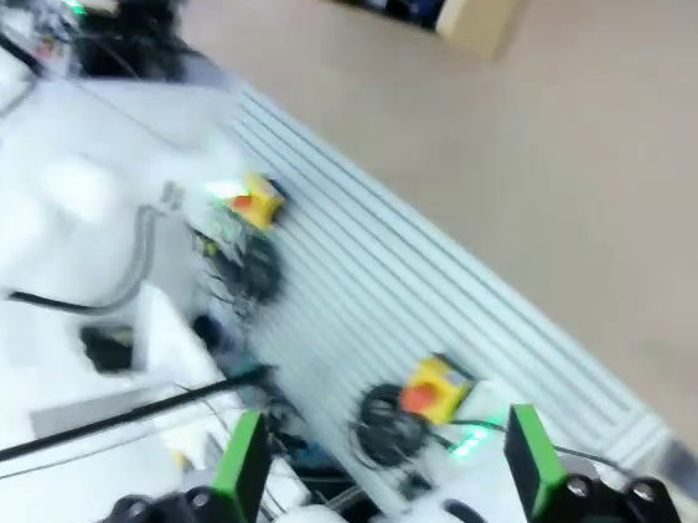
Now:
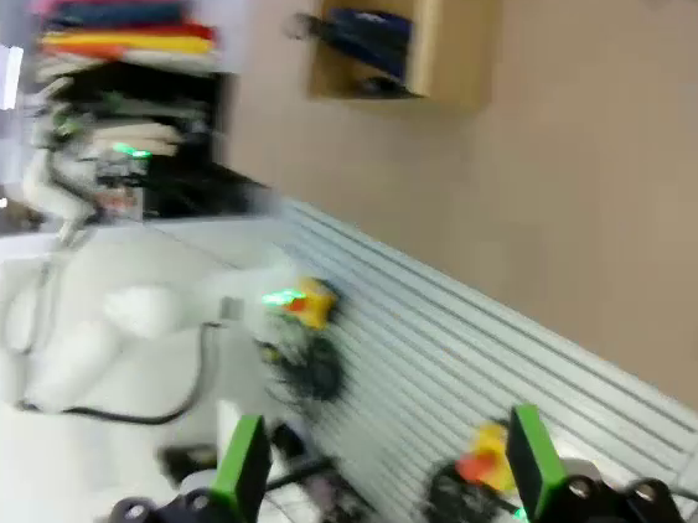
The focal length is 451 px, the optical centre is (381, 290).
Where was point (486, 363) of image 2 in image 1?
[433, 297]
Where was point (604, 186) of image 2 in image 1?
[605, 175]
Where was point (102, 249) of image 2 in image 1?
[38, 115]
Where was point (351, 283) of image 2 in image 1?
[299, 186]
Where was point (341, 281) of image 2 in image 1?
[289, 183]
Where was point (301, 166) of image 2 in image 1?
[280, 64]
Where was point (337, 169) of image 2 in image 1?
[321, 76]
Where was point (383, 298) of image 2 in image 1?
[336, 211]
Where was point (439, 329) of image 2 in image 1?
[390, 253]
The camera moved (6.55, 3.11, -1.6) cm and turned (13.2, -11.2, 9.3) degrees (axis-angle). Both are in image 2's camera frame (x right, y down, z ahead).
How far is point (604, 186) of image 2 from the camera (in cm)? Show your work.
Same point in image 1: (605, 175)
Lens distortion: too large to triangulate
Estimated depth ~ 36.3 cm
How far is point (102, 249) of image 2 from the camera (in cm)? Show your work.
Same point in image 1: (38, 115)
Lens distortion: too large to triangulate
Estimated depth ~ 164.5 cm
